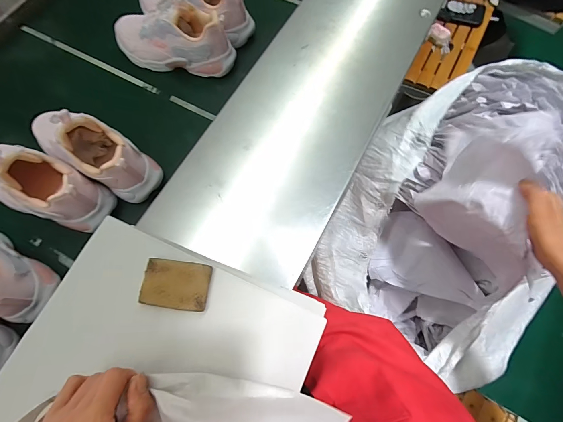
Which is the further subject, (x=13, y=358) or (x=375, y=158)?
(x=375, y=158)

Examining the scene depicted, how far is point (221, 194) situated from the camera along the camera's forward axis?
4.102 ft

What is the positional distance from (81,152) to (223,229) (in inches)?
35.17

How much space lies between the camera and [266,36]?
548 millimetres

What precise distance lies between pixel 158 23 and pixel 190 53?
5.8 cm

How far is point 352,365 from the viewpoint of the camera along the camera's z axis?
416 millimetres

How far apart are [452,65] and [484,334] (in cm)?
65.2

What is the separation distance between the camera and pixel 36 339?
12.86 inches

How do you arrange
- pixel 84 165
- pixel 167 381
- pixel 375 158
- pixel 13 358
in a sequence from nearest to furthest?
pixel 167 381
pixel 13 358
pixel 84 165
pixel 375 158

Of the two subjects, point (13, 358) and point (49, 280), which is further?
point (49, 280)

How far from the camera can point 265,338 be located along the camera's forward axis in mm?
323

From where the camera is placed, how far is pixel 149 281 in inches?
12.98

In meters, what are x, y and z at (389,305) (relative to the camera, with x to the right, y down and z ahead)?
(0.254, 0.222, 0.711)

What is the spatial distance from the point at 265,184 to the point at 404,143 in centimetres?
81.9

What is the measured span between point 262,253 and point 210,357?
106.7cm

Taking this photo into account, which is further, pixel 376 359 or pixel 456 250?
pixel 456 250

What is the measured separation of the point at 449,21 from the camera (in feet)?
2.716

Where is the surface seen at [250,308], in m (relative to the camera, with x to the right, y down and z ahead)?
(-0.034, 0.106, 0.329)

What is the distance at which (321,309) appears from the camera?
345mm

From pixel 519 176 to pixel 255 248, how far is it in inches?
42.34

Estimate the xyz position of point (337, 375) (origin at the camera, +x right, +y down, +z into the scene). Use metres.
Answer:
(0.077, 0.225, 0.412)

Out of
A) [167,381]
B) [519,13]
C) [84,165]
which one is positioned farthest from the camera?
[519,13]

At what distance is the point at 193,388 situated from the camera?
0.278 m
